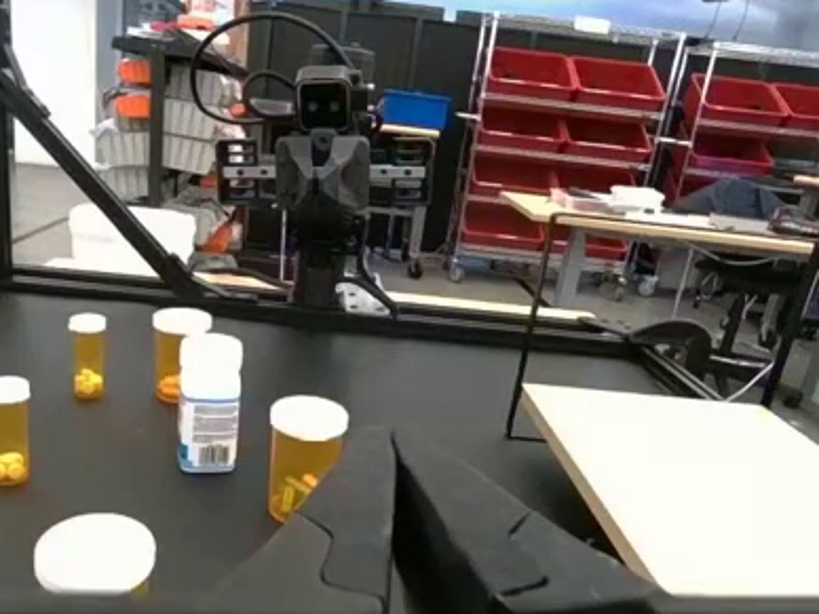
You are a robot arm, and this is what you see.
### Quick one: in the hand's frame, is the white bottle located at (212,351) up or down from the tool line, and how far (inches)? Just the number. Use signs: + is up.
-4.2

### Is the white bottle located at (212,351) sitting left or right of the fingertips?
left

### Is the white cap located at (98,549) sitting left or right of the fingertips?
left

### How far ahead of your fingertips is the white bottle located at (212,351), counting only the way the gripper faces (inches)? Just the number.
12.1

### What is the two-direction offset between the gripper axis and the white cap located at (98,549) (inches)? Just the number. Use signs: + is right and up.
[-3.8, -4.5]

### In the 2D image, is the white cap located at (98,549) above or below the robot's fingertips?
below

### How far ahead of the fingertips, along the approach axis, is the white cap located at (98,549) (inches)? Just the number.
4.8

